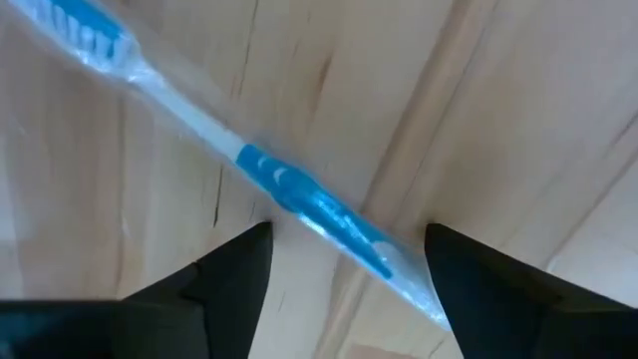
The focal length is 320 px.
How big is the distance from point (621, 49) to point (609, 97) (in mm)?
12

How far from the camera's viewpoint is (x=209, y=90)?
8.8cm

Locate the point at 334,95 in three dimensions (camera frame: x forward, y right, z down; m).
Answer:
(0.088, 0.004, -0.023)

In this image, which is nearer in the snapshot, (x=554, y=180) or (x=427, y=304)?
(x=554, y=180)

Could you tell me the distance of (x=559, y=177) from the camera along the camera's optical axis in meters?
0.098

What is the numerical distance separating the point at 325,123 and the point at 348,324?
0.084 metres

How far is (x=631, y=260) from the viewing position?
11.2 centimetres

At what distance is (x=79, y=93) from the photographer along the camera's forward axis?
0.089m

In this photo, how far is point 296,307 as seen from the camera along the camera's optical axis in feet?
0.412

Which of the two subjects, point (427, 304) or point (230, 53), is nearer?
point (230, 53)

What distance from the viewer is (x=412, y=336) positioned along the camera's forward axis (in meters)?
0.132

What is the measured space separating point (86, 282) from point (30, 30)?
0.088 m

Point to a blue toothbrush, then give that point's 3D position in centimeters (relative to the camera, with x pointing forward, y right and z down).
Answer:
(290, 192), at (10.2, -0.9, 0.4)

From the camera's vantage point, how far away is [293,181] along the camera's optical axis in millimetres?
100

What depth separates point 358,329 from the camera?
0.131 m

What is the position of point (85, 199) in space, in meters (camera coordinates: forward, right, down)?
(0.105, -0.077, 0.006)

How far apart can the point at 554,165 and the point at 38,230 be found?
17.1 centimetres
